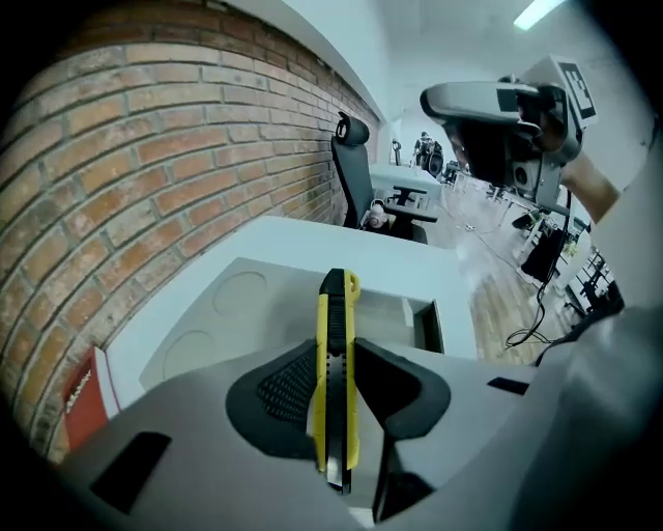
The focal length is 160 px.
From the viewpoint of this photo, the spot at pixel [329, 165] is 85.2 cm away.
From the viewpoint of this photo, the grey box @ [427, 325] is 18.5 cm away.
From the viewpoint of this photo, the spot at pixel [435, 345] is 15.7 cm away.
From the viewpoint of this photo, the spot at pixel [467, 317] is 19.9 cm away.
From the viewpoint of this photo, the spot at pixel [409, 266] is 29.9 cm away.
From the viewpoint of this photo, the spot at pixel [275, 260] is 31.6 cm away.
